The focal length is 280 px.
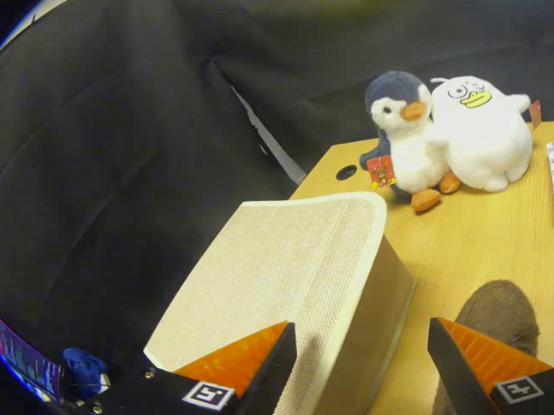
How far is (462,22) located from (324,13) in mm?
347

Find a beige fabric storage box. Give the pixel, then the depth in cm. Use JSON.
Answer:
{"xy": [294, 287], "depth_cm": 20.3}

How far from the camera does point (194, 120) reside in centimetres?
91.4

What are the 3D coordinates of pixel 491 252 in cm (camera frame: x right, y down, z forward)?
(25.0, 6.4, 25.9)

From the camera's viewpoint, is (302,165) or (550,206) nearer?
(550,206)

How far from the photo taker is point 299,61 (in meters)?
0.724

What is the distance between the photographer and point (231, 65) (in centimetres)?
89.3

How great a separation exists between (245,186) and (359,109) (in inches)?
20.21

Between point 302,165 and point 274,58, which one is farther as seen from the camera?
point 302,165

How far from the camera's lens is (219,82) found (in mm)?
935

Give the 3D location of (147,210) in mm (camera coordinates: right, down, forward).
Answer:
(-436, 7, 867)

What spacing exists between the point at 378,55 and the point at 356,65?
0.073 meters

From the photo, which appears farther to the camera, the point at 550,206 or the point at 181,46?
the point at 181,46

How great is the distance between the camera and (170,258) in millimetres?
914

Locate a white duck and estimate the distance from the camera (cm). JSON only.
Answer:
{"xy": [481, 133], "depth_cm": 27.3}

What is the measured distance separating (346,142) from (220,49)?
0.611 metres

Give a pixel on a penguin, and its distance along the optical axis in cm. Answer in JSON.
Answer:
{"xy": [404, 139], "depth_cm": 35.2}

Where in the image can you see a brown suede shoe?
[495, 313]

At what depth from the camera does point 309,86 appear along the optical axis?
78.2cm

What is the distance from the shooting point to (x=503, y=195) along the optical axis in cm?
30.1

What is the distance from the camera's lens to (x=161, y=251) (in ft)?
2.941
